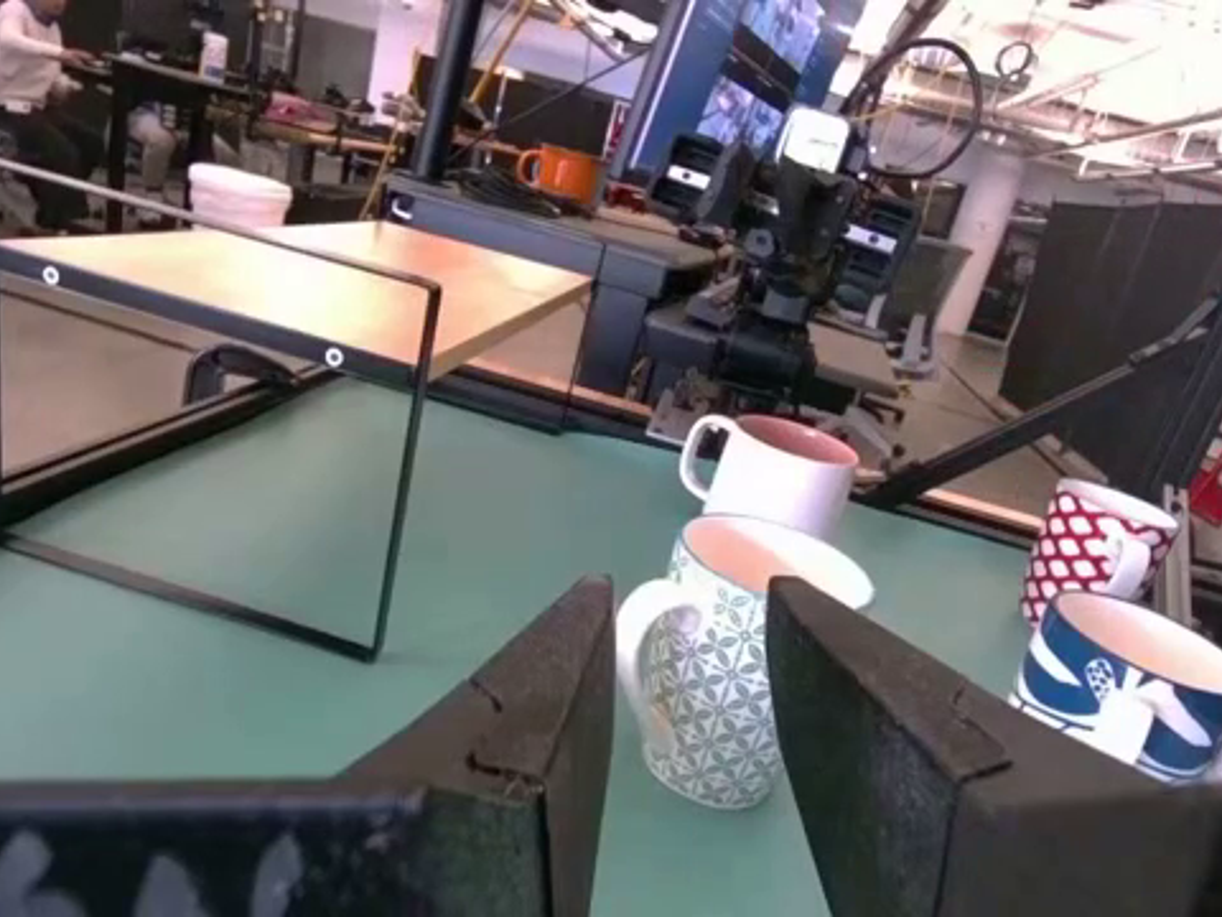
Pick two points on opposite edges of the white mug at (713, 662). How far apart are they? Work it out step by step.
True size ≈ 12.2 cm
Endpoints: (654, 775), (785, 527)
Apparent size = √((785 − 654)² + (775 − 527)²) = 280 px
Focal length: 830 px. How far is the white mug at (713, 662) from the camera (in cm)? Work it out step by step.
Distance = focal length × true size ÷ apparent size = 830 × 12.2 ÷ 280 = 36.2 cm
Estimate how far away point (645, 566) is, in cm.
54.8
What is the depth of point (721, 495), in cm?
60.7
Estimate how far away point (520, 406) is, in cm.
76.4
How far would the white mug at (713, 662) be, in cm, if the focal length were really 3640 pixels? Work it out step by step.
Distance = focal length × true size ÷ apparent size = 3640 × 12.2 ÷ 280 = 158.6 cm
